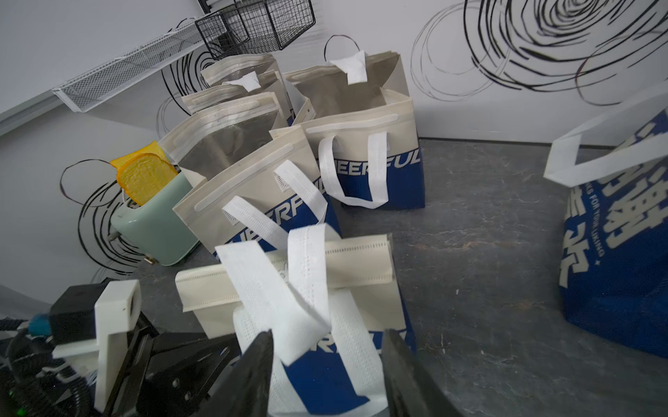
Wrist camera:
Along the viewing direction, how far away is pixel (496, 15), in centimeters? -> 45.4 cm
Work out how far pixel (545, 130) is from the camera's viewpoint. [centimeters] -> 53.1 cm
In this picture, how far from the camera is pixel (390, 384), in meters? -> 0.083 m
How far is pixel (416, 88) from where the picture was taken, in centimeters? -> 62.1 cm
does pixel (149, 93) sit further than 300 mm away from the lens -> yep
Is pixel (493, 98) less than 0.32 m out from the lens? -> nope
